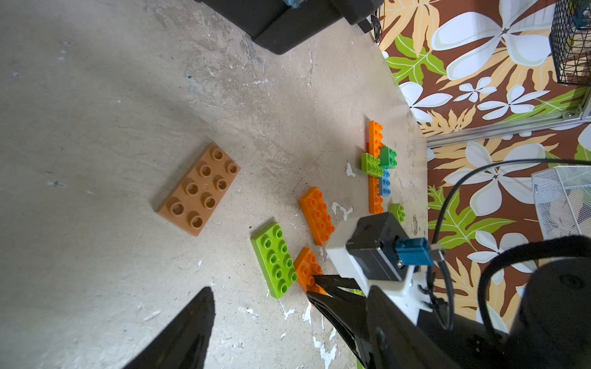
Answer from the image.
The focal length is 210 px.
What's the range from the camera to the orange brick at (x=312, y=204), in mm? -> 248 mm
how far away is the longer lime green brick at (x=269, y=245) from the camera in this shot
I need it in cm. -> 19.6 cm
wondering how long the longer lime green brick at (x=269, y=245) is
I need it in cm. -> 6.5 cm
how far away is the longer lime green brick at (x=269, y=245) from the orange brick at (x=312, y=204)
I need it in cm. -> 7.6 cm
